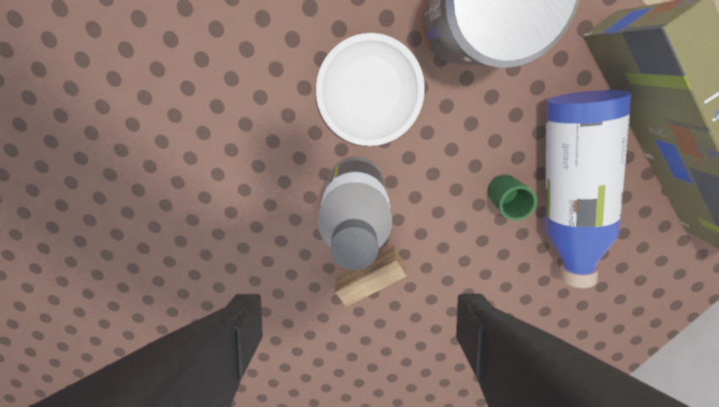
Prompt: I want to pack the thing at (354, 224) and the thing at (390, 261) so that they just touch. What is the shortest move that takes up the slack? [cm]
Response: 5

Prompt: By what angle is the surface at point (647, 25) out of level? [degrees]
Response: 90

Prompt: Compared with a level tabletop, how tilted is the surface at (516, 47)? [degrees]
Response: 0

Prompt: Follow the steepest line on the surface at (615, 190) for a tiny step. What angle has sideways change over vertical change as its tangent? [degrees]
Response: 66

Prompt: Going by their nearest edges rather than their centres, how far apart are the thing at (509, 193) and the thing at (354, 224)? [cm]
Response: 10

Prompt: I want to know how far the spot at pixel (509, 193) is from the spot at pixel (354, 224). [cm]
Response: 19

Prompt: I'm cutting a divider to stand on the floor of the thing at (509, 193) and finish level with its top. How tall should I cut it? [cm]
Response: 3

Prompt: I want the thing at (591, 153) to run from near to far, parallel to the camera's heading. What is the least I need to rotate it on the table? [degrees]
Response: 9

